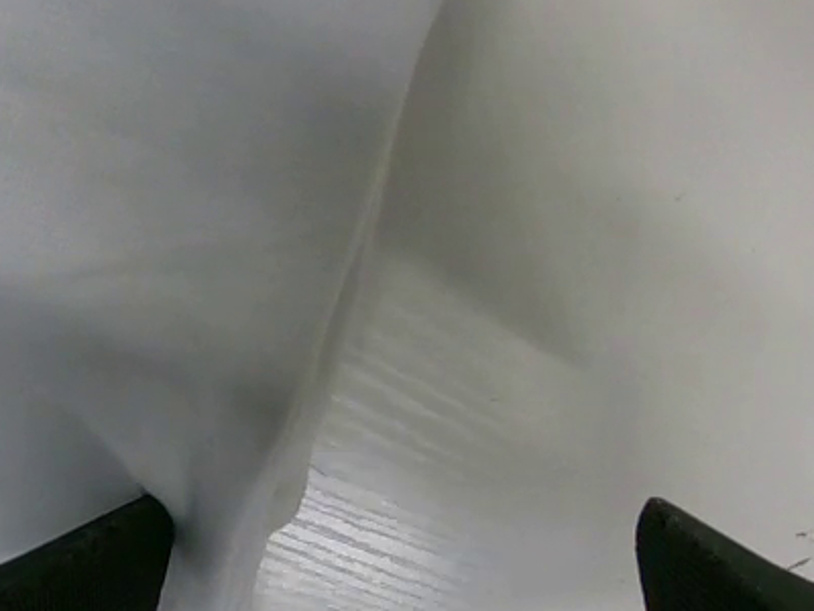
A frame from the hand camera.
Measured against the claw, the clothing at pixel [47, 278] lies left.
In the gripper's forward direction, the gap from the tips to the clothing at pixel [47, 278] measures 1.7 centimeters.
